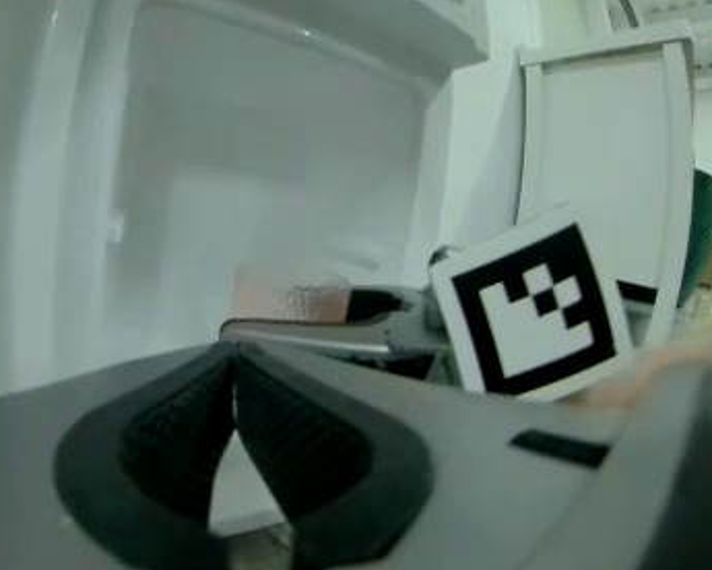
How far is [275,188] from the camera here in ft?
1.109

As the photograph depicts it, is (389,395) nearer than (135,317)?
Yes

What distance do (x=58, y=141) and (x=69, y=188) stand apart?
2.9cm

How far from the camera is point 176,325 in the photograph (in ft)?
1.050

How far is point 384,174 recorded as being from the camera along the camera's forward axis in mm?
282

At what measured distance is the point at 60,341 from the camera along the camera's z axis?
0.122 meters

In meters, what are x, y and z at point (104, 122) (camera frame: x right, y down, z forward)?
(-0.118, -0.074, 0.102)

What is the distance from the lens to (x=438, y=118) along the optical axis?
250 mm

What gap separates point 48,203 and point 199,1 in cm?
13.8

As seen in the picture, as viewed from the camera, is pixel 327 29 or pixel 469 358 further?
pixel 327 29

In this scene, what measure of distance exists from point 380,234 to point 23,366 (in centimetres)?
27.3

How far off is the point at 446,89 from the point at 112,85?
26.2cm

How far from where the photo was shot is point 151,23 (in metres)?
0.105

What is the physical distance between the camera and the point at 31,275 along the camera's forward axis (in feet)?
0.278

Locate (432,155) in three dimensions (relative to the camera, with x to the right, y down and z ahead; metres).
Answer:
(0.068, -0.103, 0.256)

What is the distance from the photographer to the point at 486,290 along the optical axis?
0.395 feet

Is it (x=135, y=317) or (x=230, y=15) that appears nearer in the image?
(x=230, y=15)

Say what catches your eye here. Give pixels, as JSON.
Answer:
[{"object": "cup", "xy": [289, 296]}]
